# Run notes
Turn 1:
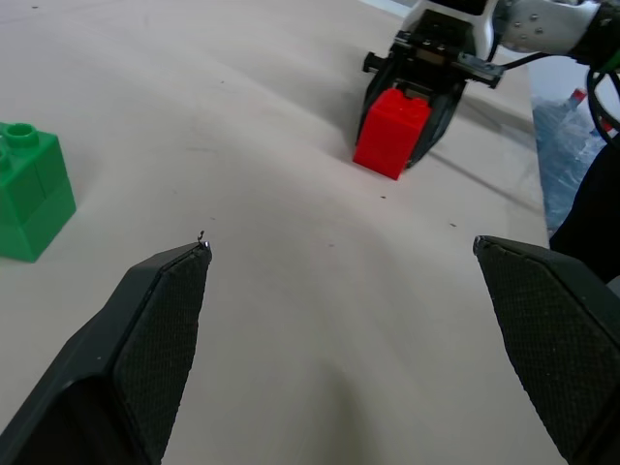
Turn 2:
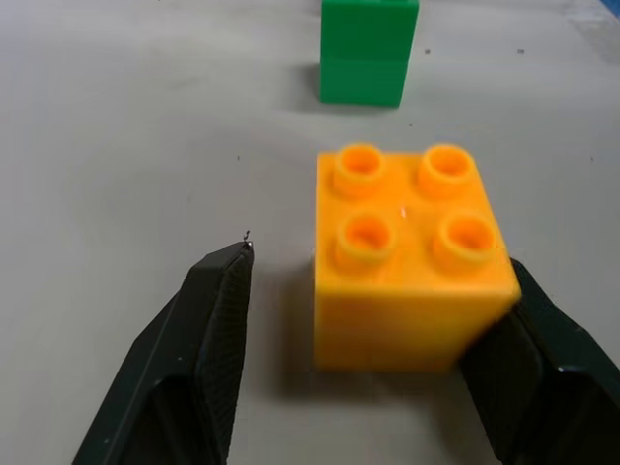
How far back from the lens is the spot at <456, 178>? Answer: 7.3 cm
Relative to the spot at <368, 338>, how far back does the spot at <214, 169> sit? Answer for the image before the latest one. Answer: 5.9 cm
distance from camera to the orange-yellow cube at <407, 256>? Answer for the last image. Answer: 6.6 cm
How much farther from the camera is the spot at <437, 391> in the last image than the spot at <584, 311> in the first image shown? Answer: 2.0 cm
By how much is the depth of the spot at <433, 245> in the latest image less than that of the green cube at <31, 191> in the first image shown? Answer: 7.2 cm
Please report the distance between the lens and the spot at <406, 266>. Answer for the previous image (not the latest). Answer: 19.2 cm
